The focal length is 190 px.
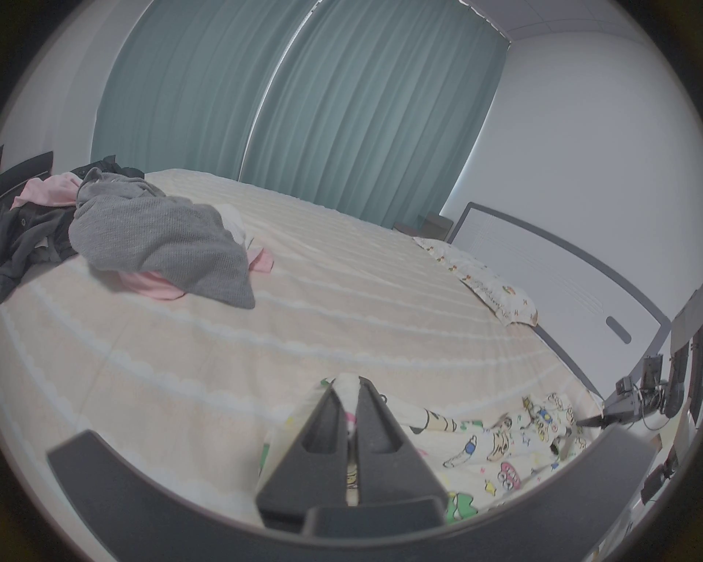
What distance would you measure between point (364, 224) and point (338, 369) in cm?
95.0

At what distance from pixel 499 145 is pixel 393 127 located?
847mm

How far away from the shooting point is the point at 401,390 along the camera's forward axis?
20.3cm

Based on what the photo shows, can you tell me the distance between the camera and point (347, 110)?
1028 millimetres

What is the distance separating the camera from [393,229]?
1650mm

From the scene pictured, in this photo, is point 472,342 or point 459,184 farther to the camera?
point 459,184

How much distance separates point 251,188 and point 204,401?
1.03 metres

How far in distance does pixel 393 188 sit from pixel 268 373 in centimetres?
155.8

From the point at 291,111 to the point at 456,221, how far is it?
4.818 ft

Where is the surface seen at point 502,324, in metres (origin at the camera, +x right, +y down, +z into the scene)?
(0.518, 0.149, 0.533)

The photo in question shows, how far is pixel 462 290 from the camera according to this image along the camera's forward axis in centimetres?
66.6

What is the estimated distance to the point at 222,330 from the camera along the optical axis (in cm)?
18.1

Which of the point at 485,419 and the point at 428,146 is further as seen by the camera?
the point at 428,146

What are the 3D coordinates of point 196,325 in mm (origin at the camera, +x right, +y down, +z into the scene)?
(-168, 49, 169)

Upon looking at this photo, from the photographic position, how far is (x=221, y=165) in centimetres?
103.8

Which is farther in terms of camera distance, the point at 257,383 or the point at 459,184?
the point at 459,184

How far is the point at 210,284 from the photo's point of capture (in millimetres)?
206

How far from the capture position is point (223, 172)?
106.4 centimetres

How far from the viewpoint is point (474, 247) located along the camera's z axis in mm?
1140

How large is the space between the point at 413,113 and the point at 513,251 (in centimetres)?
121.7

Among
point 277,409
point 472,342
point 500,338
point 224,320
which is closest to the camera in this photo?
point 277,409

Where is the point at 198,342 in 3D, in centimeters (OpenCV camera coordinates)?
(-15.4, 6.2, 15.6)

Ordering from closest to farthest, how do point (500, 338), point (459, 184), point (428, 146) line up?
point (500, 338) → point (428, 146) → point (459, 184)
